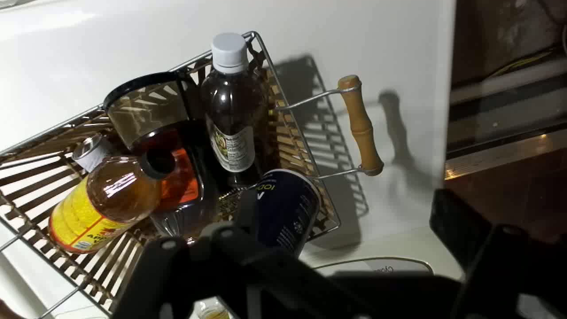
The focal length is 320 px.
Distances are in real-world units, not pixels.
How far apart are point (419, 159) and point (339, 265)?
21.7 centimetres

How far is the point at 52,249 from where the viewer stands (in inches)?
14.69

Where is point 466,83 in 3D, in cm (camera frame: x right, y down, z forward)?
(76.8, -33.3, 137.9)

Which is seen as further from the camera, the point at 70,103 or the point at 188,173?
the point at 70,103

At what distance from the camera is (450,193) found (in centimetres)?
14.8

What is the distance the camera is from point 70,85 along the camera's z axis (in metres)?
0.38

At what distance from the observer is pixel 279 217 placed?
341mm

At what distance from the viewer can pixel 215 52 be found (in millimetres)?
266

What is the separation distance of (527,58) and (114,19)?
159.1cm

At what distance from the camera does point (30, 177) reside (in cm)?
38.3

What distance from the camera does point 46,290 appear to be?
1.682ft

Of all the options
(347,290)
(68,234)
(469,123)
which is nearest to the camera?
(347,290)

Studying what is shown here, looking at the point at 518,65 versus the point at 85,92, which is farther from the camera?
the point at 518,65

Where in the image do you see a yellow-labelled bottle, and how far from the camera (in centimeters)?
(104, 204), 30.9 centimeters

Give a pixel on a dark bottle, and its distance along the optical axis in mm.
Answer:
[235,106], 302 mm

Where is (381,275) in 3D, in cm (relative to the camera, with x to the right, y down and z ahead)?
(2.9, 3.4, 9.7)

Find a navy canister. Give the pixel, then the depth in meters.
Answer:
[285, 208], 0.352 meters

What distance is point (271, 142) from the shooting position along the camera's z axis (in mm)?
403

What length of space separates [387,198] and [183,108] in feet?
1.22

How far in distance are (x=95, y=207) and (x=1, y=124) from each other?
203mm
